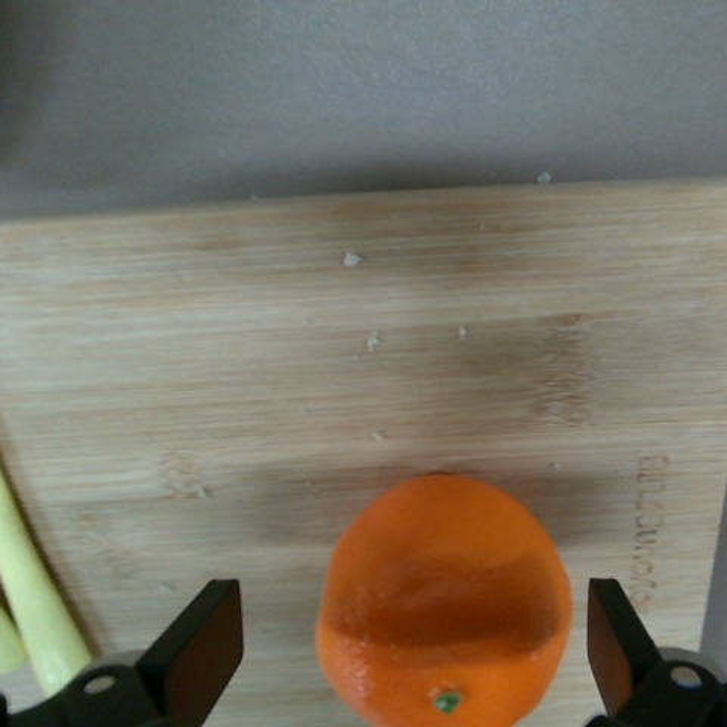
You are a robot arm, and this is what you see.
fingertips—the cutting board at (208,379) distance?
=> Around 87 mm
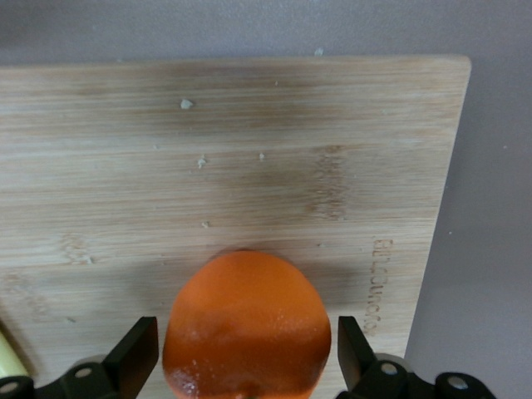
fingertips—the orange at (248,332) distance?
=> Around 46 mm
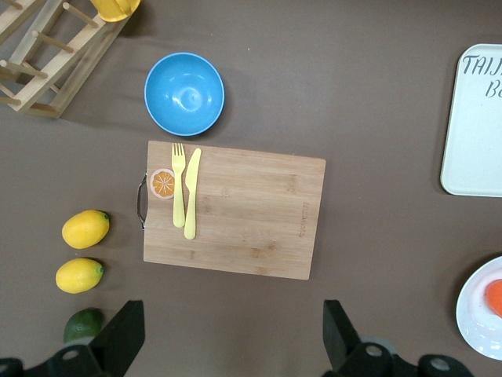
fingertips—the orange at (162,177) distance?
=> Around 441 mm
